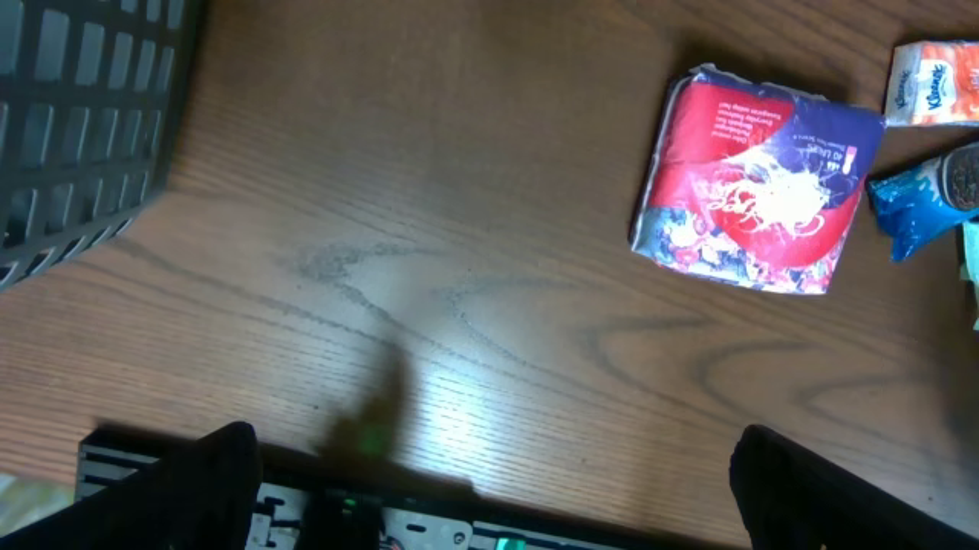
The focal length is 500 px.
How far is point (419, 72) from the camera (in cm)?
33.3
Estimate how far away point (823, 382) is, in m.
0.408
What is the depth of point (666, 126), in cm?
32.2
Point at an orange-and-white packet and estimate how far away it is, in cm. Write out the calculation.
Position in the image: (933, 86)
Edge pixels: (931, 42), (931, 124)
Span in the image = 124 - 42 = 82 px
Physical span ≈ 5.2 cm
Distance = focal length · physical span / span in the image = 500 · 5.2 / 82 = 31.7 cm
